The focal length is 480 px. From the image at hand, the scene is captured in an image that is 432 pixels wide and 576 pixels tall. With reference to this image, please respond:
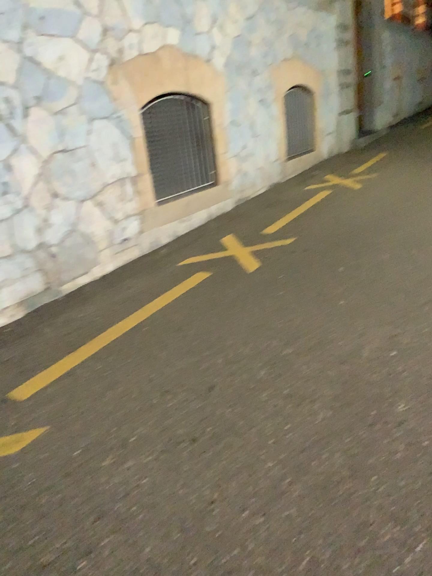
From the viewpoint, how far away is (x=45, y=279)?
12.8 feet

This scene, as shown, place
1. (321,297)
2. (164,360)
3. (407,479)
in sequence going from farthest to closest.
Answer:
(321,297)
(164,360)
(407,479)

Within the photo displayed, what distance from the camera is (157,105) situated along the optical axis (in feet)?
15.6

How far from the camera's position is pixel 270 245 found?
183 inches

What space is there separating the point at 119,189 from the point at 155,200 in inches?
19.0

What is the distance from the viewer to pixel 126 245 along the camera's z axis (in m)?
4.60

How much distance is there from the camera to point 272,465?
1972 mm

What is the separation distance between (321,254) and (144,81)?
2.37 m

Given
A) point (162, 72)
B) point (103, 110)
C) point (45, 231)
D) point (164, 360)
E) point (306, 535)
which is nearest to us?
point (306, 535)

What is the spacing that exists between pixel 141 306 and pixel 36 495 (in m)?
1.84

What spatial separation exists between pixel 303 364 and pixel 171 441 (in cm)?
88

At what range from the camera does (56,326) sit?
3496mm

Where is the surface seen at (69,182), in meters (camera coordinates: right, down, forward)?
(-1.23, -0.84, 4.05)

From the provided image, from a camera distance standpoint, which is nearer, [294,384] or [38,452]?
[38,452]

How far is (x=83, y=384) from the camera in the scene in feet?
8.84

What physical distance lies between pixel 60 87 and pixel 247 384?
2.90m

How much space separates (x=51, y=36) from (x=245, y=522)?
3.72 meters

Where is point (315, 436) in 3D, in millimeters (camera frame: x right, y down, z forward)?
(444, 687, 2117)

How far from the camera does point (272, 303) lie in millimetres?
3398

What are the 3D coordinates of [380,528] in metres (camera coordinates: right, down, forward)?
(0.56, 0.83, 1.61)

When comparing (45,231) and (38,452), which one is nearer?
(38,452)

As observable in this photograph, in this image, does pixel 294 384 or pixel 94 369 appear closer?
pixel 294 384

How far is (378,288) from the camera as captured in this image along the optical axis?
340 cm
